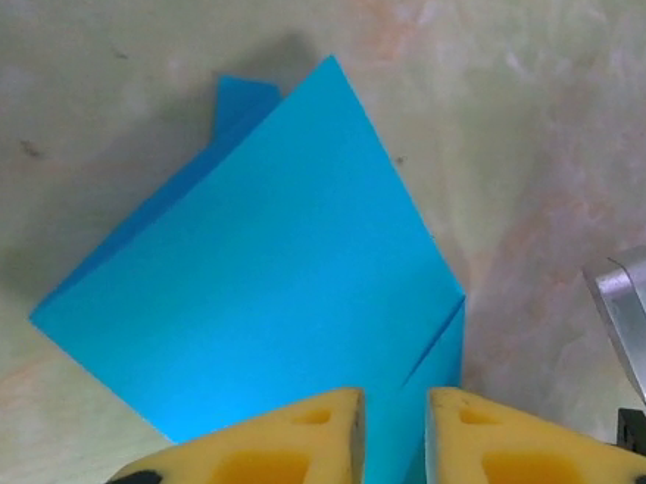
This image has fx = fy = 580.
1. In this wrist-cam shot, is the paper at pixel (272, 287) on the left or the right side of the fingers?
Left.
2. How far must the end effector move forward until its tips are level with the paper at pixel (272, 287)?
5.4cm.
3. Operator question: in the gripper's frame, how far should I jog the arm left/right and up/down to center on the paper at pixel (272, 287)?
Left: 3.3cm; down: 2.4cm.
